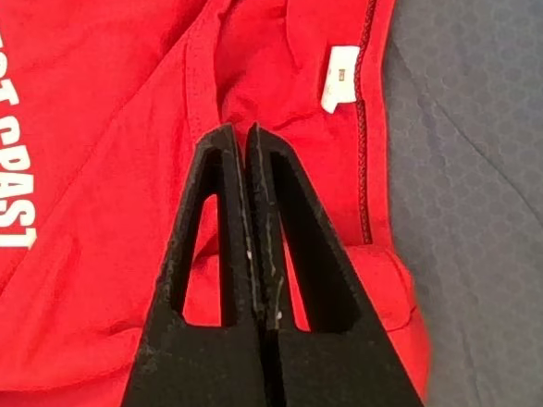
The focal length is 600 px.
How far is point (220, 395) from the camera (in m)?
0.075
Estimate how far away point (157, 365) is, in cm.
7.9
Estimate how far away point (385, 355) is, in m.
0.080
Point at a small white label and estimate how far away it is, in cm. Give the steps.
Location: (345, 54)
Edges: (337, 105), (349, 45)
Size in pixels = √((349 − 337)² + (105 − 45)²) = 61 px
True size ≈ 2.7 cm
Distance = focal length × true size ÷ size in pixels = 600 × 2.7 ÷ 61 = 26.6 cm
